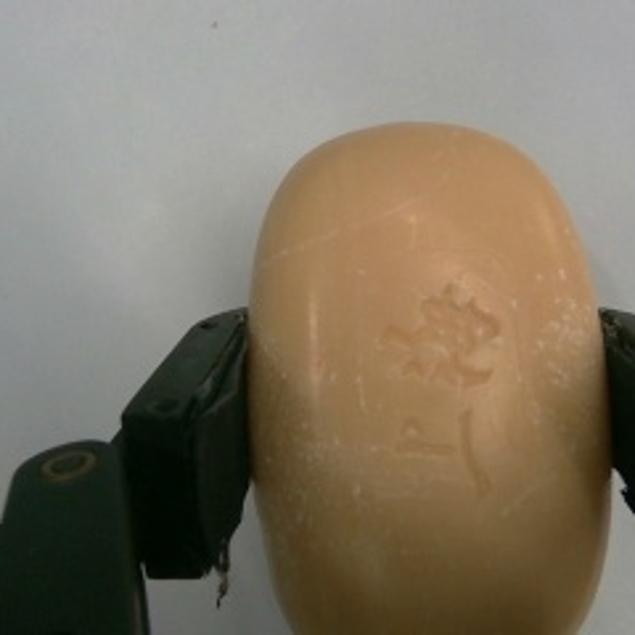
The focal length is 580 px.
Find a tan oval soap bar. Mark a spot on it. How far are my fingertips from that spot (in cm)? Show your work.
Where the fingertips would meet: pixel (422, 361), depth ≈ 11.2 cm
Tan oval soap bar: pixel (429, 419), depth ≈ 7.4 cm
Forward = object depth − fingertip depth = 7.4 − 11.2 = -3.8 cm
Right of the fingertips ≈ -0.2 cm
Down from the fingertips ≈ 0.5 cm
Distance = √(forward² + right² + down²) = √((-3.8)² + (-0.2)² + 0.5²) = 3.8 cm
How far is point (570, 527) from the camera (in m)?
0.077
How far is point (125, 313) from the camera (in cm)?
14.0
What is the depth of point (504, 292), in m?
0.079
